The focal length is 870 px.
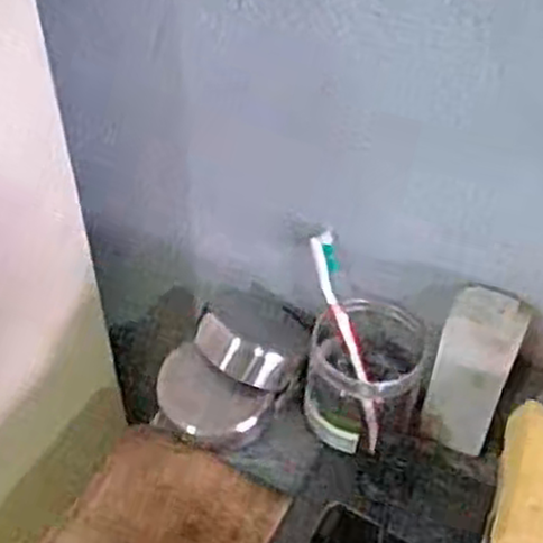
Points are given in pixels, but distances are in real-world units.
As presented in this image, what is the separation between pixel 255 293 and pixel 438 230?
21.0cm

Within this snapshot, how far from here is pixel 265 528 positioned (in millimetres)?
676

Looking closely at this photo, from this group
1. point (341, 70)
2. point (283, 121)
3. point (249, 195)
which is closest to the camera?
point (341, 70)

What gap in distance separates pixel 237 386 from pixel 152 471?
0.323 ft

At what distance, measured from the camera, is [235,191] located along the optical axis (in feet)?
2.383

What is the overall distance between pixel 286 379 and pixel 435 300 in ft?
0.460

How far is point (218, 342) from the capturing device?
71.2 cm

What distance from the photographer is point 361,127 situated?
0.612m

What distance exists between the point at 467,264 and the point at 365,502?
0.666 ft

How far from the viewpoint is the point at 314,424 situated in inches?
28.72

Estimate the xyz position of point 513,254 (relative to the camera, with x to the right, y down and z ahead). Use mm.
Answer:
(169, -12, 622)

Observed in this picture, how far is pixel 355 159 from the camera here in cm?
63.2

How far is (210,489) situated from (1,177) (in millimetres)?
305

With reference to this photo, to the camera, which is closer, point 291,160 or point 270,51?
point 270,51

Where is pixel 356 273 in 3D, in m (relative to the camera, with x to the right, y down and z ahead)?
(0.066, 0.001, 0.680)

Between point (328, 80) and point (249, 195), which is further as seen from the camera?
point (249, 195)

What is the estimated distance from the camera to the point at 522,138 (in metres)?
0.555

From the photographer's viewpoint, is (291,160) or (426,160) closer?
(426,160)

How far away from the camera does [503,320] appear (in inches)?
24.45

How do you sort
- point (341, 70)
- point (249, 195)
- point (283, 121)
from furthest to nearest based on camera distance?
1. point (249, 195)
2. point (283, 121)
3. point (341, 70)

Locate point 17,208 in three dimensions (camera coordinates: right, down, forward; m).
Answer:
(-0.214, -0.054, 0.719)

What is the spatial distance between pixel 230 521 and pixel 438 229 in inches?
10.84

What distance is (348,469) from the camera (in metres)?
0.704
